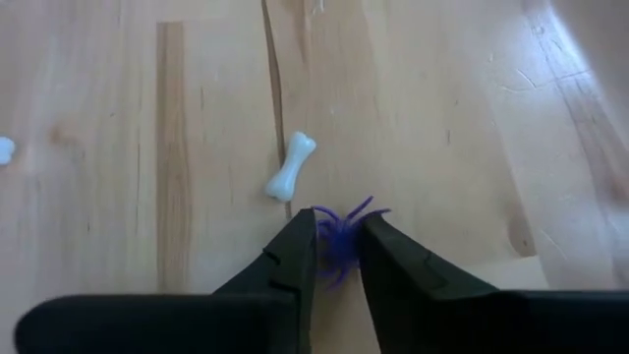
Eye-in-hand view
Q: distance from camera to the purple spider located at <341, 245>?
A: about 10.0 cm
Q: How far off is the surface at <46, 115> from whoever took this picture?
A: about 10.2 cm
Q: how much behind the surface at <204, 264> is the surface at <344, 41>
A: about 2.4 cm
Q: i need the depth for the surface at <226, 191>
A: about 10.1 cm
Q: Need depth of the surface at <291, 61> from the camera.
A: about 11.5 cm
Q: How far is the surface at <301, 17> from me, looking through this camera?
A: about 12.1 cm
